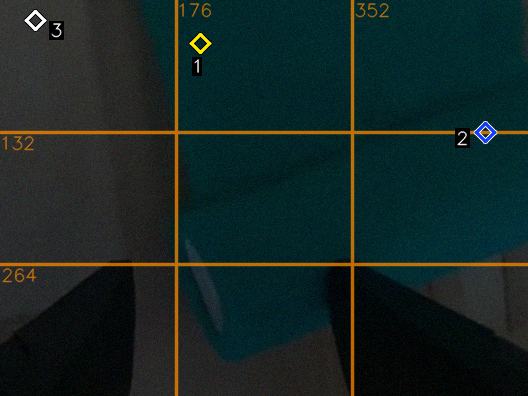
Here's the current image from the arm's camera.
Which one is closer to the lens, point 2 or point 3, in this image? Comparing point 2 with point 3, the nearer to the camera is point 3.
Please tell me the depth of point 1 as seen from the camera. From the viewpoint of this photo, point 1 is 11.2 cm away.
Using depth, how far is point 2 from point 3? The distance of point 2 from point 3 is about 9.1 cm.
